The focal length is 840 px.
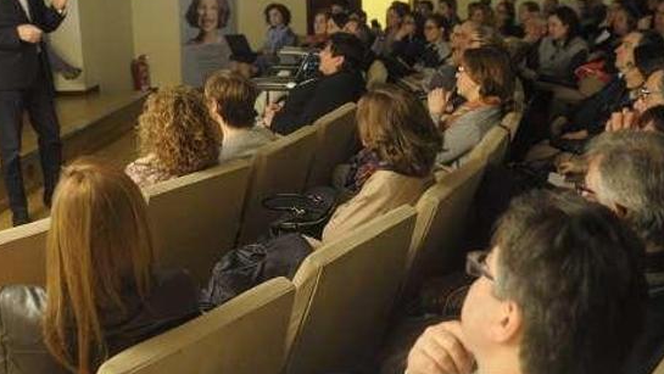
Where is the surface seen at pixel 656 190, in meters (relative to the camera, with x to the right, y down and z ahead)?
(0.68, 0.01, 1.80)

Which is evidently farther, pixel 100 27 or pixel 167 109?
pixel 100 27

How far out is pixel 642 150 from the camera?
1914 millimetres

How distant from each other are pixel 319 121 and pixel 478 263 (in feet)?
9.05

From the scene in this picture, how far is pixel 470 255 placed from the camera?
126 centimetres

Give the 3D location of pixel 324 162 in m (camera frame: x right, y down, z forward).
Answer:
(-0.04, -0.11, 3.98)

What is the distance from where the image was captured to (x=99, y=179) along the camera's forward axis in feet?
5.30

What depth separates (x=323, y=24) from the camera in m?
8.42

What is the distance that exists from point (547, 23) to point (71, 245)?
701 centimetres

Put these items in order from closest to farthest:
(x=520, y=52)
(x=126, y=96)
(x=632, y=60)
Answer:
(x=632, y=60) < (x=520, y=52) < (x=126, y=96)

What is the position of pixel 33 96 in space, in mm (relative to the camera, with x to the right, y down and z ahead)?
(-1676, -506, 4686)

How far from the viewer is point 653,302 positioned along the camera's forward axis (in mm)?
1687

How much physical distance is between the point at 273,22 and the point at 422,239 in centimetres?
710

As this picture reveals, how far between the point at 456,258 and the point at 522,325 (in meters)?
1.75

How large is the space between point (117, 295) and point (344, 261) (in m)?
0.51

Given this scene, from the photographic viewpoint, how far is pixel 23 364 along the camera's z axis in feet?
5.41

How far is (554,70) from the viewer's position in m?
7.20

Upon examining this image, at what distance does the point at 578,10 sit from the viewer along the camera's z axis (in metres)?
10.4

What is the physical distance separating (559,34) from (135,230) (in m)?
6.45

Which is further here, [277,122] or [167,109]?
[277,122]

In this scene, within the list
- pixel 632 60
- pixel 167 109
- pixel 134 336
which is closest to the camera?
pixel 134 336

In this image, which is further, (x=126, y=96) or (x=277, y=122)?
(x=126, y=96)

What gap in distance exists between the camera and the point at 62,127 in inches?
275
